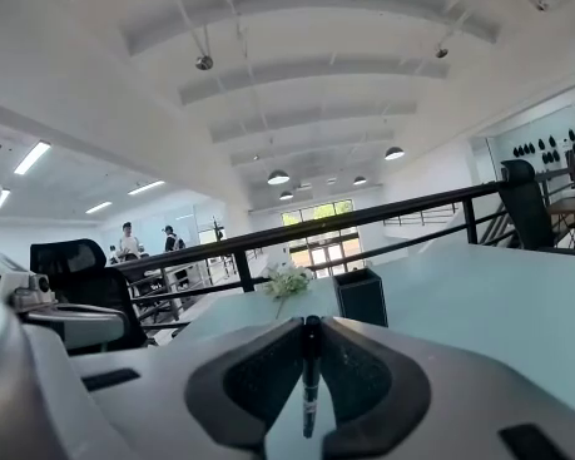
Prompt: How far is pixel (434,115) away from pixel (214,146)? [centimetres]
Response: 599.8 centimetres

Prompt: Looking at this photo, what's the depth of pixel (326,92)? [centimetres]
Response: 364.0 centimetres

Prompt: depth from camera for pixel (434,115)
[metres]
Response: 3.704 metres

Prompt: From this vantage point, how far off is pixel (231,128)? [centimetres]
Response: 445.9 centimetres

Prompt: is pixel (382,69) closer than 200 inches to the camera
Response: yep

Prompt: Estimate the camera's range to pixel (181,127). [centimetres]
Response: 338.7 centimetres

